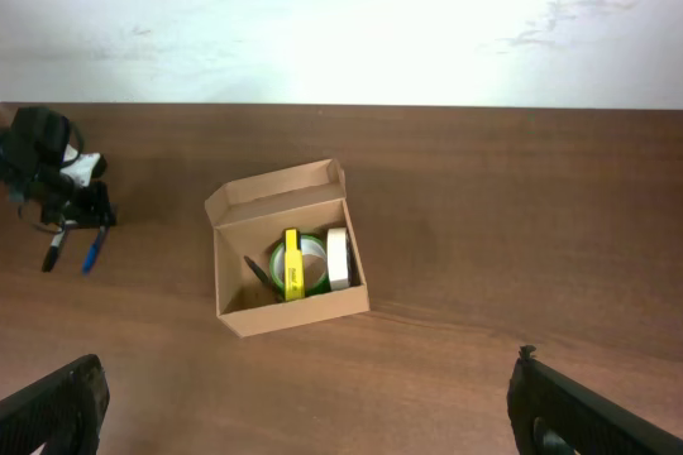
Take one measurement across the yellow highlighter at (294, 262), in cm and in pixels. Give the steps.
Real span ≈ 10.0 cm
Opposite edges: (294, 229), (294, 298)
Apparent span = 298 - 229 = 69 px
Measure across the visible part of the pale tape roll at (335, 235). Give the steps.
Real span ≈ 8.1 cm
Opposite edges: (336, 229), (339, 288)
Apparent span = √((339 - 336)² + (288 - 229)²) = 59 px
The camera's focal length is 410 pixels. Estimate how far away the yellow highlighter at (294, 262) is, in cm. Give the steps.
Depth = focal length · real span / apparent span = 410 · 10.0 / 69 = 59.4 cm
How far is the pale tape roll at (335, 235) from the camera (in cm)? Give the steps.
Depth = focal length · real span / apparent span = 410 · 8.1 / 59 = 56.3 cm
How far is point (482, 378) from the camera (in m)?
0.52
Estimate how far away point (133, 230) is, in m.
0.74
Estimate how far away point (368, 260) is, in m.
0.63
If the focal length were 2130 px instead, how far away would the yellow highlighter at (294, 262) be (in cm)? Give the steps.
Depth = focal length · real span / apparent span = 2130 · 10.0 / 69 = 308.7 cm
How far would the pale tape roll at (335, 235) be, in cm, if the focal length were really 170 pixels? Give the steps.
Depth = focal length · real span / apparent span = 170 · 8.1 / 59 = 23.3 cm
